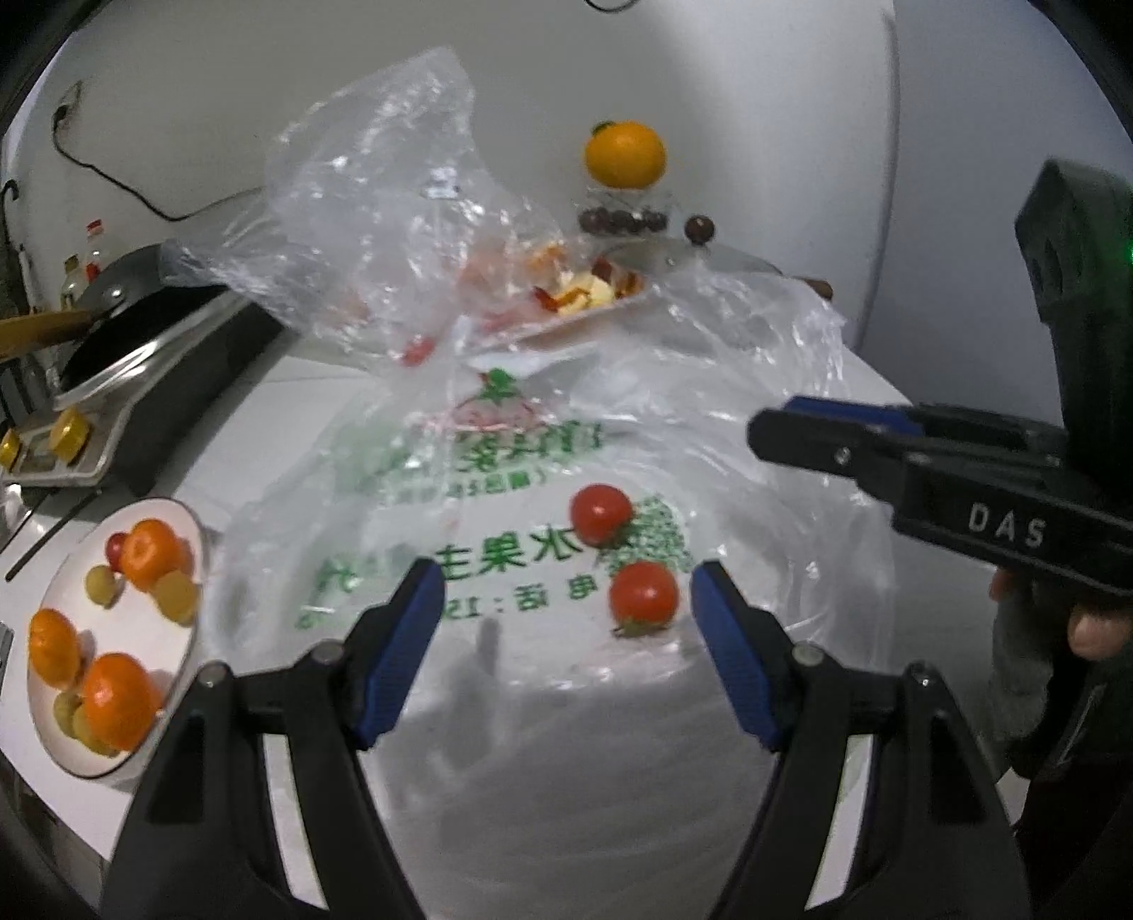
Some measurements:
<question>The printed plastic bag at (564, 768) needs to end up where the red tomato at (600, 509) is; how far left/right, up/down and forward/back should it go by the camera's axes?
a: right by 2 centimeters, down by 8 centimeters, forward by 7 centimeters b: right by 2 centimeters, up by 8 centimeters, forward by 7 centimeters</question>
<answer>b</answer>
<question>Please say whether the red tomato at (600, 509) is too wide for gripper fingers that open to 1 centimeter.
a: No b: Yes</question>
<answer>b</answer>
